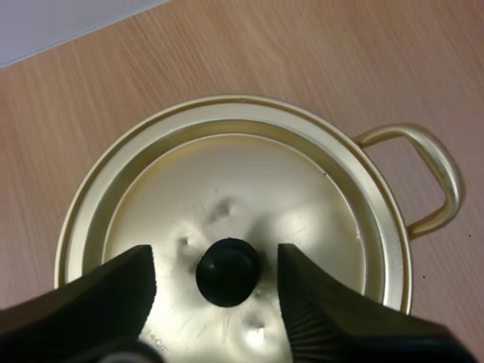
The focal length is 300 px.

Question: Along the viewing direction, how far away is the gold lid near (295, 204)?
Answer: It's about 14.8 cm away.

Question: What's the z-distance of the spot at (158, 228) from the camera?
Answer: 15.0 cm or so.

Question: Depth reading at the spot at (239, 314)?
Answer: Roughly 13.8 cm.

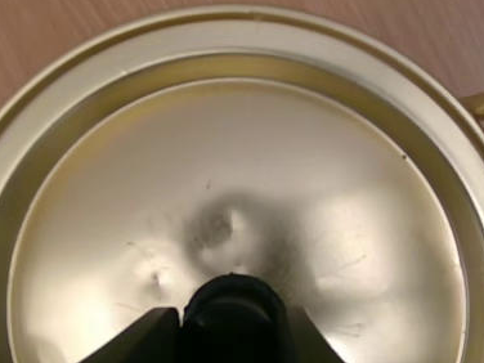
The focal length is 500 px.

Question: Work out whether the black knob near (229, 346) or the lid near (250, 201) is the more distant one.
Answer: It's the lid.

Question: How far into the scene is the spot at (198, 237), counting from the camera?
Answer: Depth: 14.8 cm.

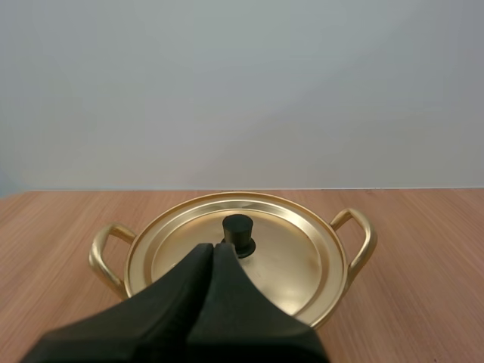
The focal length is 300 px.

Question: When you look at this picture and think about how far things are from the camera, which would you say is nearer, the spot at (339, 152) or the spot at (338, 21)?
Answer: The spot at (338, 21) is nearer the lens.

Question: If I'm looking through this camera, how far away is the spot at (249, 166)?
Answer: Close to 43.3 cm.

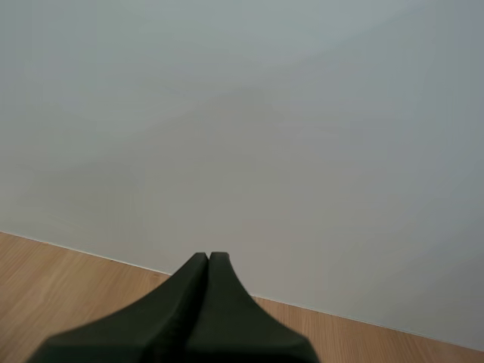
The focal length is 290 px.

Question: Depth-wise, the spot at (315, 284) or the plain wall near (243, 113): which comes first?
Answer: Going with the plain wall near (243, 113).

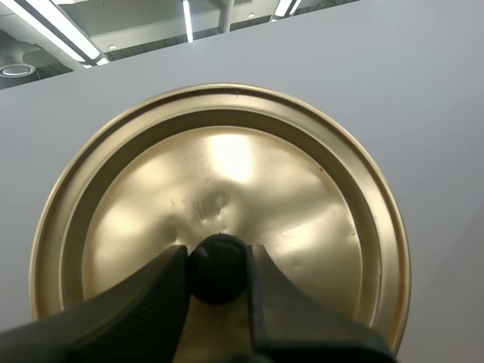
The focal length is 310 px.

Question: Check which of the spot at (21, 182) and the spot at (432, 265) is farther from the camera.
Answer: Farther: the spot at (432, 265)

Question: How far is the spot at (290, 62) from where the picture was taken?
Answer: Its depth is about 40.4 cm.

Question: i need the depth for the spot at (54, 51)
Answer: Its depth is about 317.6 cm.

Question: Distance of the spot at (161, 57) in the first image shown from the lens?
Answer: Its depth is about 23.2 cm.

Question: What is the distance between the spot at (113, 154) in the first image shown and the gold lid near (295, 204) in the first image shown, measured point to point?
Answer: About 9.8 cm, straight-line.

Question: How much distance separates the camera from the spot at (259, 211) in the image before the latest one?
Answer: Looks like 34.5 cm.

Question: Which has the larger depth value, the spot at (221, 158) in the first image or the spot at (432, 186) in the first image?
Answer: That's the spot at (432, 186) in the first image.

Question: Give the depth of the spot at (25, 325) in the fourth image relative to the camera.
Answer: The camera is 32.5 cm from the spot at (25, 325) in the fourth image.

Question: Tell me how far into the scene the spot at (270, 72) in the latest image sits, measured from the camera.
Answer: 40.2 cm.

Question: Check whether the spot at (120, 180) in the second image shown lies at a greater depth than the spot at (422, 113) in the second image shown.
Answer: Yes.

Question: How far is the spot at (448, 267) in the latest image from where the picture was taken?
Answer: About 47.5 cm from the camera.

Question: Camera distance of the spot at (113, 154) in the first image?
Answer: 15.4 cm or so.

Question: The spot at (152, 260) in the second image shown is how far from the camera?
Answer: 15.0 cm or so.

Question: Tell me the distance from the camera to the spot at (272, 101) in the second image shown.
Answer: It's 14.4 cm away.

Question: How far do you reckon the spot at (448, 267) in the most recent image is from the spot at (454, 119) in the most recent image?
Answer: About 23.4 cm.

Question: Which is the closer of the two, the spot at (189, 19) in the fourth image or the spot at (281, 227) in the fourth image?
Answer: Looks like the spot at (189, 19) in the fourth image.

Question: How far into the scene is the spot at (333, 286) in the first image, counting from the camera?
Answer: The depth is 7.8 cm.

